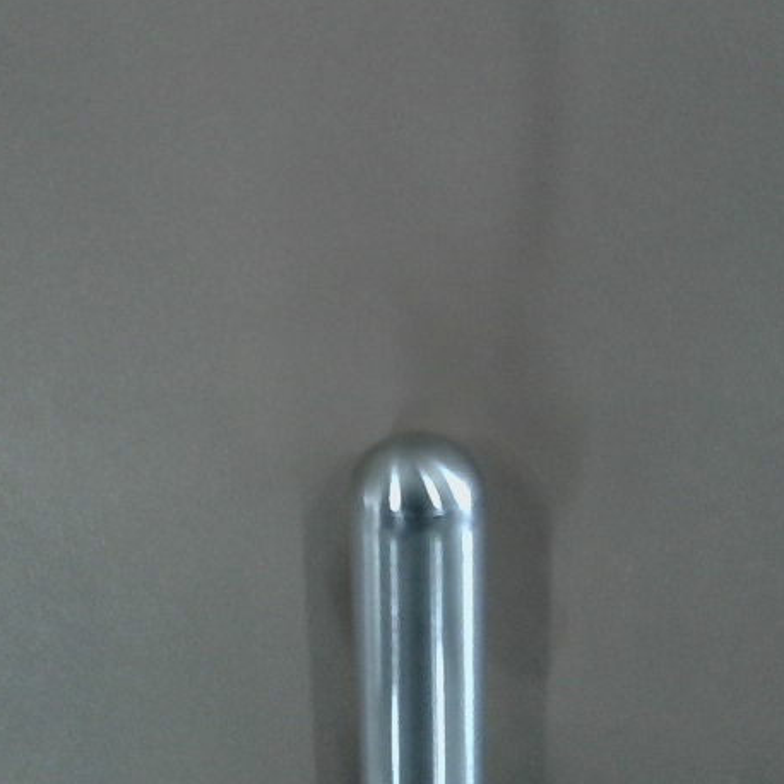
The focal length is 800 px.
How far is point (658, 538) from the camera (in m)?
0.156
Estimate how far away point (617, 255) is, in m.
0.139
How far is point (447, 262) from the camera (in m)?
0.141
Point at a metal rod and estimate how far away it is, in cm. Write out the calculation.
Pixel: (420, 510)
Edge pixels: (356, 608), (481, 608)
Size in pixels = 481 - 356 = 125 px
Physical size ≈ 2.5 cm
Distance from the camera = focal length · physical size / size in pixels = 800 · 2.5 / 125 = 16.0 cm
